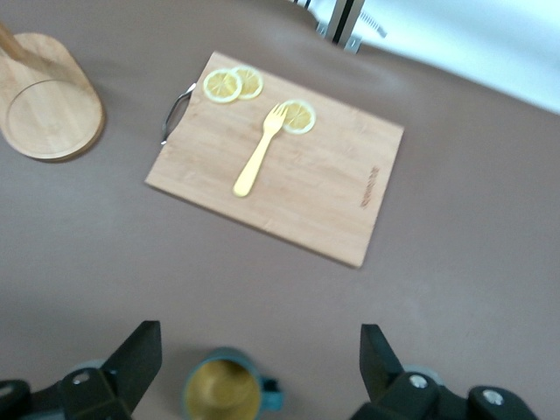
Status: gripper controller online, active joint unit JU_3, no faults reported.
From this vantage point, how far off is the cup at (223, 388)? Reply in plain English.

Depth: 42.5cm.

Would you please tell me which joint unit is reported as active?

The active joint unit is JU_3.

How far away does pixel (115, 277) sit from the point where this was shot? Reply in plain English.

45.4cm or so.

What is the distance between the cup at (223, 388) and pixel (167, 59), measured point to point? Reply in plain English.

Around 49.9cm.

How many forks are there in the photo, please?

One fork

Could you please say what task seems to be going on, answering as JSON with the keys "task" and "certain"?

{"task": "handling or arranging kitchen items on a table", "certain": false}

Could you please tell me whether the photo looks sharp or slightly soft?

The photo looks slightly soft, with fine details a little blurred.

